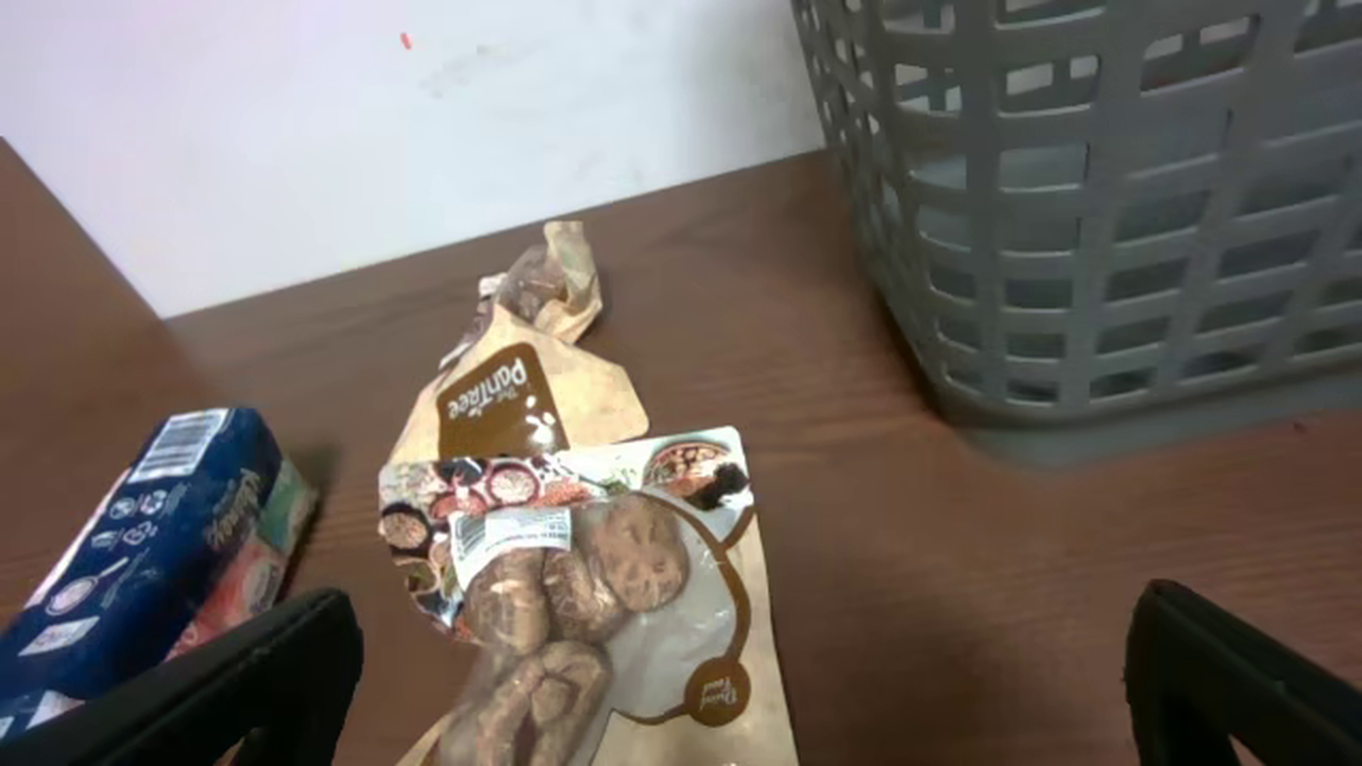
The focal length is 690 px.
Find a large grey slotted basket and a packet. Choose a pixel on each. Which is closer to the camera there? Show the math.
Large grey slotted basket: at (1094, 147), depth ≈ 17.3 cm
Packet: at (588, 571), depth ≈ 25.7 cm
Compare the depths: 17.3 < 25.7
Closer: large grey slotted basket
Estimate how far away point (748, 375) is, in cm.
38.6
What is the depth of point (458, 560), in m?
0.262
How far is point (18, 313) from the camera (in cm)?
57.8
